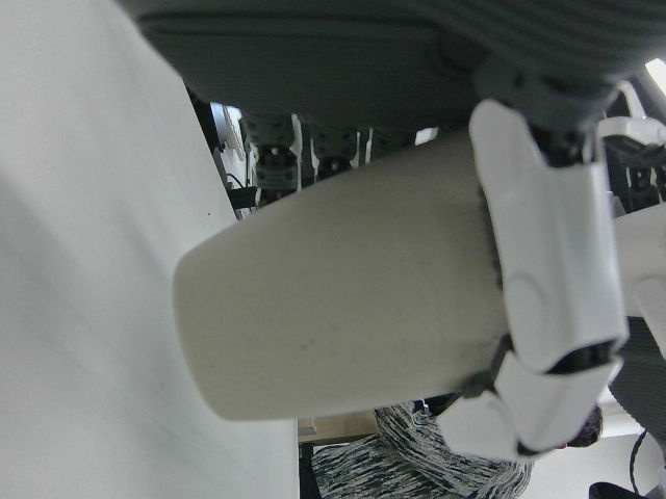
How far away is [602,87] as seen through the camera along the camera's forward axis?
65 millimetres

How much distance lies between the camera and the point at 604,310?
75 millimetres

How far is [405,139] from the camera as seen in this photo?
0.128 meters

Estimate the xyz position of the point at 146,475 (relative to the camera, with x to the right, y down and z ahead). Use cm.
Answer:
(-15.5, 18.8, 39.6)

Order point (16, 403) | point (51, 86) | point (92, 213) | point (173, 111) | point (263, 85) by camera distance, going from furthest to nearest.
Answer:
point (173, 111), point (92, 213), point (51, 86), point (16, 403), point (263, 85)

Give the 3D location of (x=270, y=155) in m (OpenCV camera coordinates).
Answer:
(-0.022, -0.032, 0.166)

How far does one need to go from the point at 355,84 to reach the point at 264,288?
5.0 cm

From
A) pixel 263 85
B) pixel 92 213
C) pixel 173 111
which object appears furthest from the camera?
pixel 173 111

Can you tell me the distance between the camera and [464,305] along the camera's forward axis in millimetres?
98

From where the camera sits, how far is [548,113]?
0.222 feet

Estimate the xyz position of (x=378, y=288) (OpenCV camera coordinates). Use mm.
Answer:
(9, 9, 101)

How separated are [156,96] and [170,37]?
48.0cm

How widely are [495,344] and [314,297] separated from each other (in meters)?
0.039

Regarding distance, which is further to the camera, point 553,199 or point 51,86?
point 51,86

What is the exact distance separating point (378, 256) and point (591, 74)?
0.173ft

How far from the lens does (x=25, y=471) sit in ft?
0.843

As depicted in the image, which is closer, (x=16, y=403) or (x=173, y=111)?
(x=16, y=403)

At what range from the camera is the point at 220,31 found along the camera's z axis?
74mm

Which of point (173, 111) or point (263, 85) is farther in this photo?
point (173, 111)

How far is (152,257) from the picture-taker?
45.3 centimetres

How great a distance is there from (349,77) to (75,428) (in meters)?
0.314

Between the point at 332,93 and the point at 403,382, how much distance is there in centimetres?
6.2

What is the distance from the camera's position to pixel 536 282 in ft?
0.249
